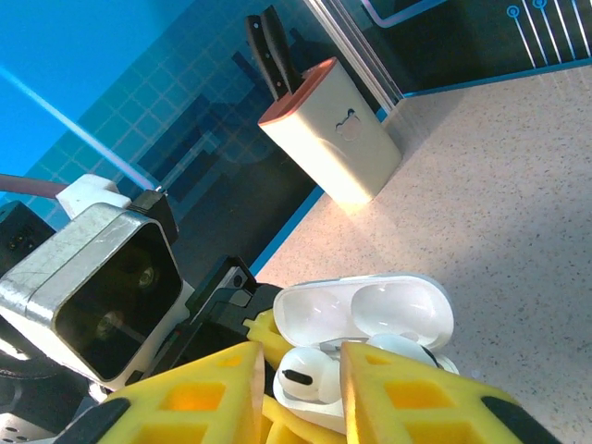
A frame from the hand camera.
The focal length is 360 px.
Suppose the frame were flipped horizontally; would the lid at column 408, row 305 then be leftward of the white earbud at column 307, row 372?
[1] yes
[2] no
=> 1
If a push sent the lid sliding toward the white earbud at column 307, row 372, which direction would it head from the camera's viewpoint, right or left?
[1] right
[2] left
=> 2
After mirroring the image left-to-right, which would appear higher, the white earbud at column 307, row 372 or the lid?
[1] the lid
[2] the white earbud
=> 1
